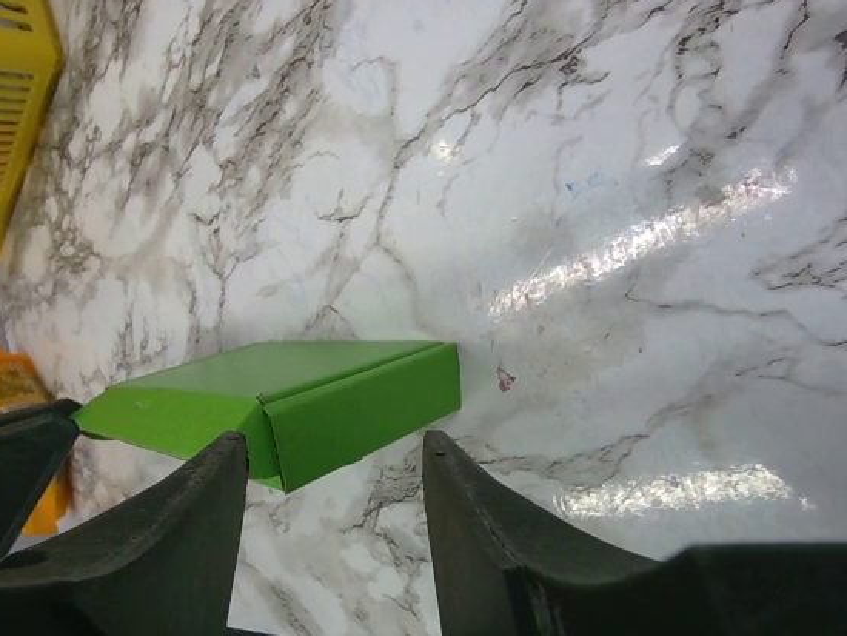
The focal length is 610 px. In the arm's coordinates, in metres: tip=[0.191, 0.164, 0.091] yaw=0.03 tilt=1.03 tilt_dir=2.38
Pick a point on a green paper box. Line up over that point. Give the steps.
Green paper box: at (314, 404)
Going straight down, the gripper lands at: (521, 391)
Error right in the image ~ -0.025 m
Error up in the image ~ 0.004 m
Image right, in the arm's axes = (cos(yaw), sin(yaw)) = (cos(0.03), sin(0.03)) = (1.000, 0.030)
Image up, in the arm's axes = (-sin(yaw), cos(yaw)) = (-0.030, 1.000)
Move = error right * image right + error up * image up = -0.025 * (1.000, 0.030) + 0.004 * (-0.030, 1.000) = (-0.025, 0.003) m
Goal = tip + move = (0.191, 0.164) + (-0.025, 0.003) = (0.166, 0.167) m
Length of the move = sqrt((-0.025)**2 + 0.003**2) = 0.025 m
Already lined up (within 0.02 m)? 0.025 >= 0.02, so no
